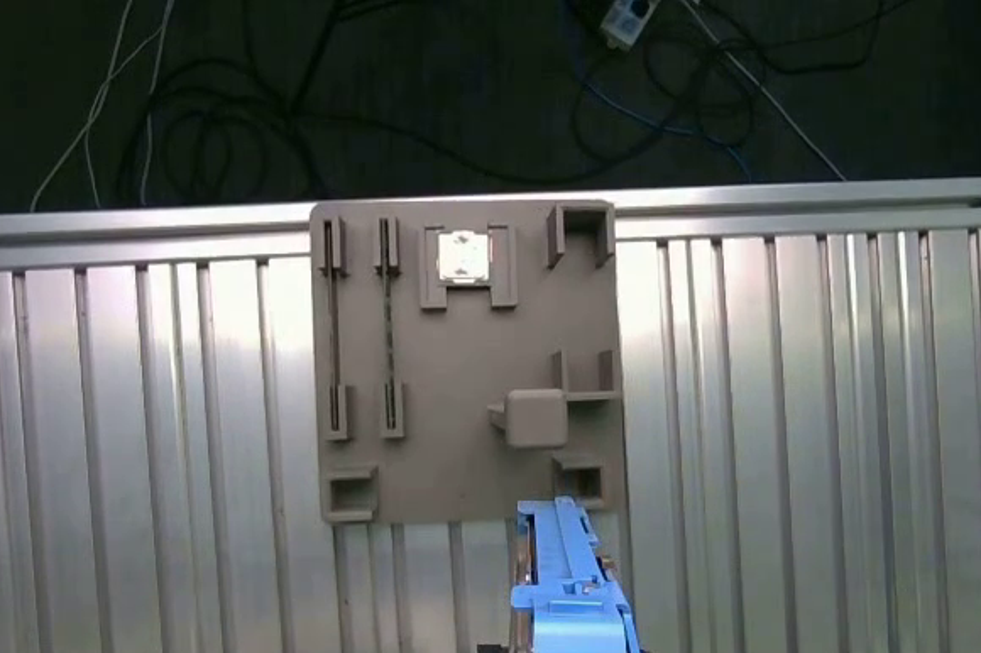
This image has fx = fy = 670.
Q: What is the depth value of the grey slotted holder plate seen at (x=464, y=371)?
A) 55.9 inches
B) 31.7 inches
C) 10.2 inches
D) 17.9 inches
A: D
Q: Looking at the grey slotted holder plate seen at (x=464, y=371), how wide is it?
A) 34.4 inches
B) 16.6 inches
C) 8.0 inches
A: C
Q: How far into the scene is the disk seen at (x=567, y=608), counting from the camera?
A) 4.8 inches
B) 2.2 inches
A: A
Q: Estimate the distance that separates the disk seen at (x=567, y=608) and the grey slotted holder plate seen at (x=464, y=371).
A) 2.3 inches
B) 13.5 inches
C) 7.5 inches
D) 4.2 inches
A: B
